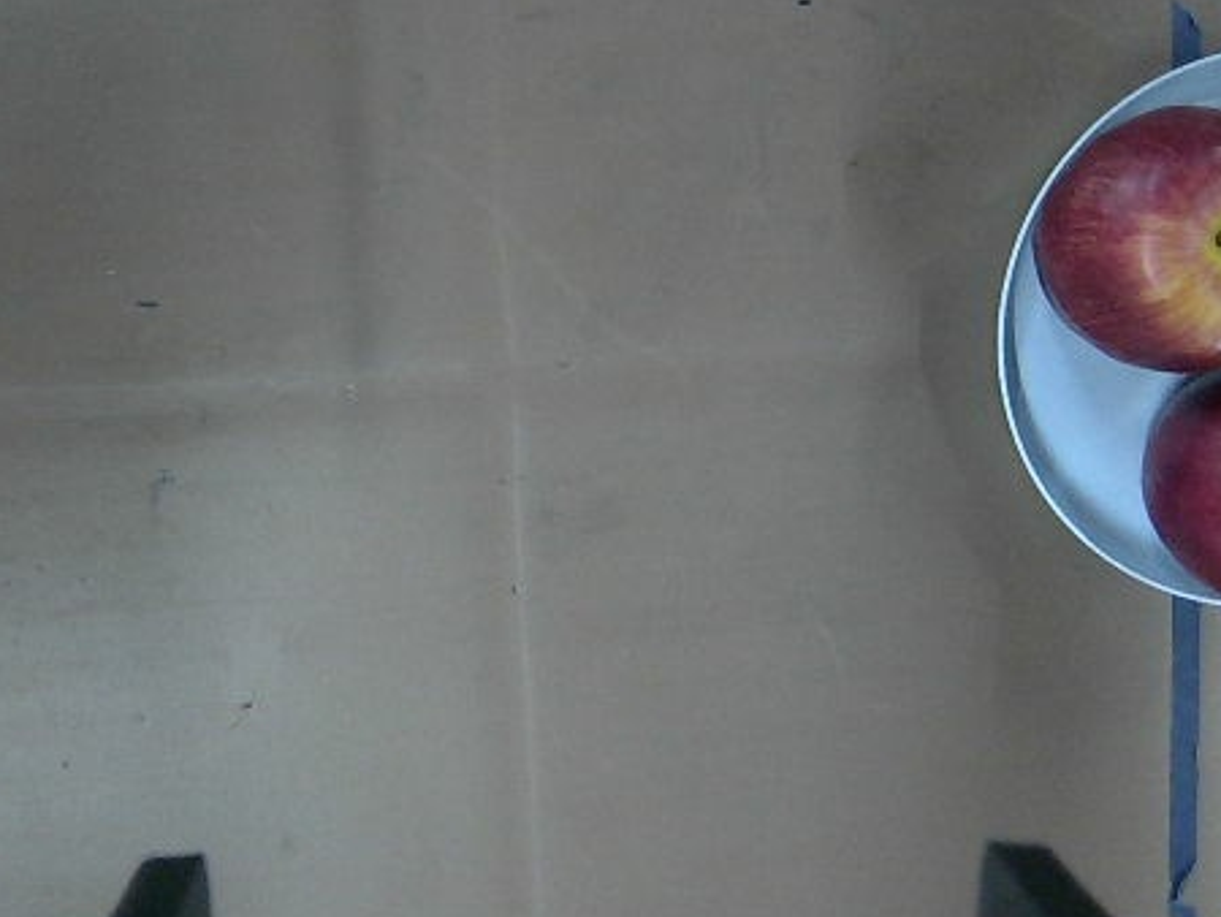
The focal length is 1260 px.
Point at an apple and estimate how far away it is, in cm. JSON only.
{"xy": [1184, 234], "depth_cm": 35.3}
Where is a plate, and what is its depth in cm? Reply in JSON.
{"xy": [1081, 411], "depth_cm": 42.2}
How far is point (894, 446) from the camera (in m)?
0.430
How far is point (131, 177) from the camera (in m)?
0.415
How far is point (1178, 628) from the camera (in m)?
0.439
